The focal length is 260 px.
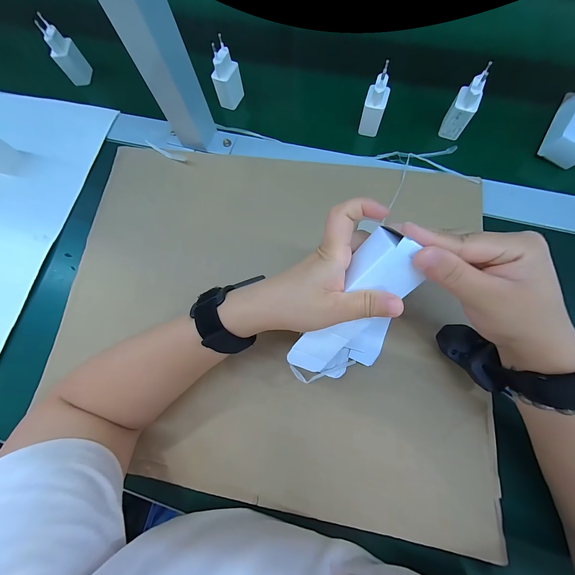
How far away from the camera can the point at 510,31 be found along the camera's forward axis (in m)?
0.517

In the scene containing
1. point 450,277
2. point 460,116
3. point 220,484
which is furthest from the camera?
point 460,116

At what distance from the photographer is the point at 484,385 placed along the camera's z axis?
0.222 meters

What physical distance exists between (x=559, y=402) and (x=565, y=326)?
5.4 centimetres

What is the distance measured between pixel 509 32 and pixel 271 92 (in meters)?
0.538

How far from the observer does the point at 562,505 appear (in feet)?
0.703

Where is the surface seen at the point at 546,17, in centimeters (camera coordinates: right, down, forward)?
(48.5, -50.5, 47.8)

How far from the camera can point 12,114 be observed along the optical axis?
0.373 meters

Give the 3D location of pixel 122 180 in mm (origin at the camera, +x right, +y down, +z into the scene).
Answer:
(-226, -148, 351)

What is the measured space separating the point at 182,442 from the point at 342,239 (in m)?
0.263

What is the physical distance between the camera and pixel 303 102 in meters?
0.748

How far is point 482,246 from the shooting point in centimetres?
16.1

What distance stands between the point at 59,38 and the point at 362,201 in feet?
1.808

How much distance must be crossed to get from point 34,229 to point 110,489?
492 millimetres

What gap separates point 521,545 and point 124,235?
551mm

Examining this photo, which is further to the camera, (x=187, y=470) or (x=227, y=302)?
(x=187, y=470)

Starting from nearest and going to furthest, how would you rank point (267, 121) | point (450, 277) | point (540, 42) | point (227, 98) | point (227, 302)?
point (450, 277) < point (227, 302) < point (227, 98) < point (540, 42) < point (267, 121)

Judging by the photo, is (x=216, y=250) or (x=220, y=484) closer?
(x=220, y=484)

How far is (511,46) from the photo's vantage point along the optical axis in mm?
529

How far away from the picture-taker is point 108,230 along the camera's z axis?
1.126ft

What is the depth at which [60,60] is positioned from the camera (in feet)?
1.300

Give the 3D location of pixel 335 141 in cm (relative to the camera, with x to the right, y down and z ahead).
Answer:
(15.1, -45.5, 79.8)
